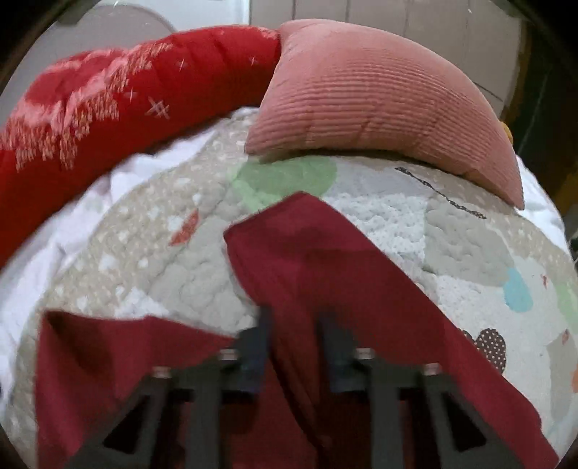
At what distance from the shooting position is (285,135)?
0.524ft

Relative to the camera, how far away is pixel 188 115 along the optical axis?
240mm

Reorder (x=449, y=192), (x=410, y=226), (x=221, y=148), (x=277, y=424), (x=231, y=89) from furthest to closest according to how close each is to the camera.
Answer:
(x=231, y=89), (x=221, y=148), (x=449, y=192), (x=410, y=226), (x=277, y=424)

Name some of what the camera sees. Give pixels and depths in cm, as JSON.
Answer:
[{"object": "pink ribbed pillow", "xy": [379, 105], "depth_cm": 14.7}]

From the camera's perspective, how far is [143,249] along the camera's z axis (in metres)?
0.140

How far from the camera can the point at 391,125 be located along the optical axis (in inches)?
6.34

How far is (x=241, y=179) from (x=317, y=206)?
0.068 meters

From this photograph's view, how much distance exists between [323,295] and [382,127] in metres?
0.157

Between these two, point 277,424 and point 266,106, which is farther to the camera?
point 266,106

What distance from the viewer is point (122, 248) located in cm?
13.7

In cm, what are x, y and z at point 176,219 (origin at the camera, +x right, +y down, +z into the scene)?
(-8.8, -2.8, 15.5)

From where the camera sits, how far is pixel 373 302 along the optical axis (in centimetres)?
11.6

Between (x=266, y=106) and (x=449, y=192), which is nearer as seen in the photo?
(x=266, y=106)

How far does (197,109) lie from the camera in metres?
0.243

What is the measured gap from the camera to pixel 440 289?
0.431ft

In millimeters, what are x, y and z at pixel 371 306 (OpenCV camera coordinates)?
(45, 28, 115)

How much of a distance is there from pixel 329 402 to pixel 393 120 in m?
0.215

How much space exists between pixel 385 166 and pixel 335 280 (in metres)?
0.137
